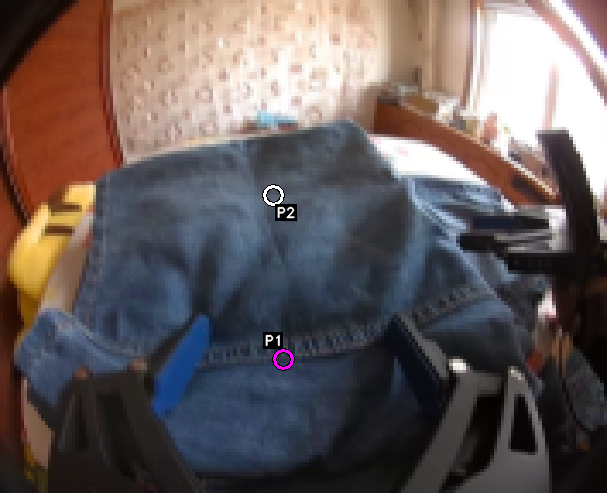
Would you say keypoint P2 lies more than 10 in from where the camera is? No
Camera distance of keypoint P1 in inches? 3.9 in
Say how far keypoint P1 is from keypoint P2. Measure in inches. 4.7 in
